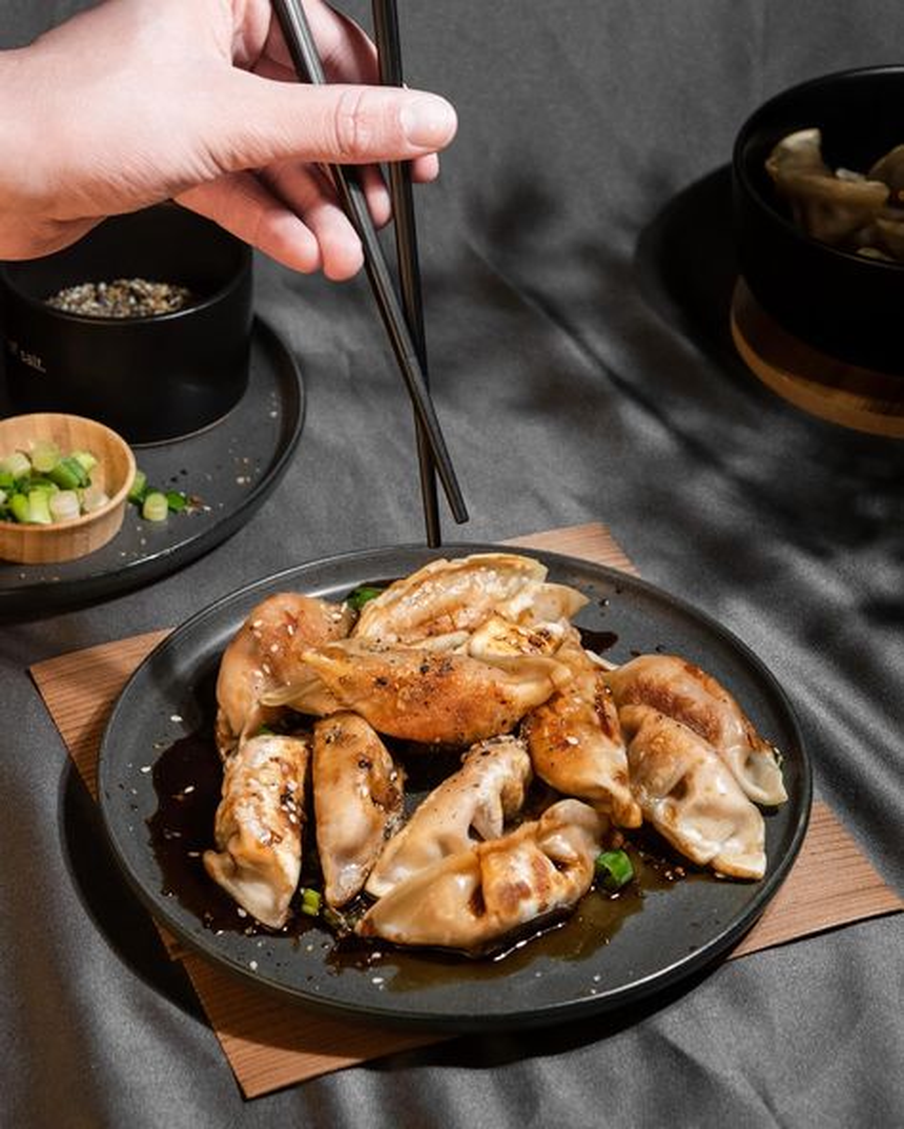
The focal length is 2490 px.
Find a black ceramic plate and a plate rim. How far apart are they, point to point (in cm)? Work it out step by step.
Black ceramic plate: pixel (420, 975), depth ≈ 79.5 cm
Plate rim: pixel (510, 1017), depth ≈ 77.6 cm
Difference in the image plane ≈ 3.0 cm
Depth difference = 79.5 - 77.6 = 1.9 cm
Total distance = √(difference in the image plane² + depth difference²) = √(3.0² + 1.9²) = 3.6 cm
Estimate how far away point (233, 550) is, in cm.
102.9
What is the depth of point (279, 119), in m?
0.799
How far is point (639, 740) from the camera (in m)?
0.858
